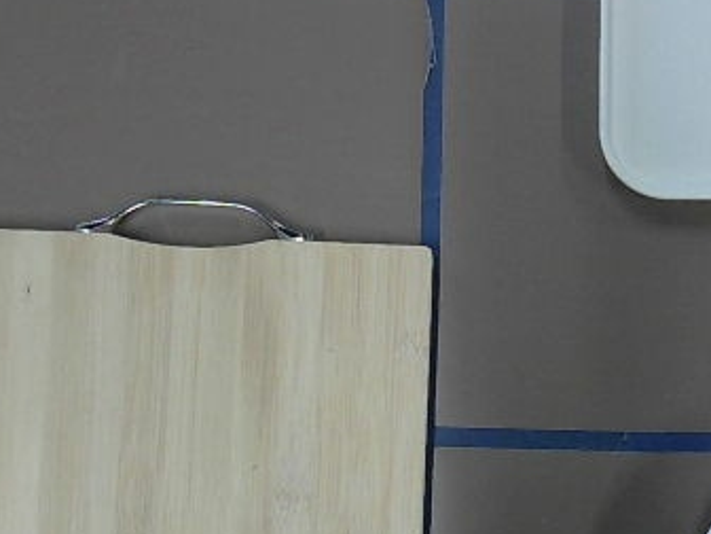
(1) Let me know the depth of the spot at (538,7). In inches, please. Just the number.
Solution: 19.8
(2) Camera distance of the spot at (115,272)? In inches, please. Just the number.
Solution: 19.7
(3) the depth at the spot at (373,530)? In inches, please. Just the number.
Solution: 18.7
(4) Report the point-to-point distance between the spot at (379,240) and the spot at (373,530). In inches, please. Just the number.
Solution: 5.7
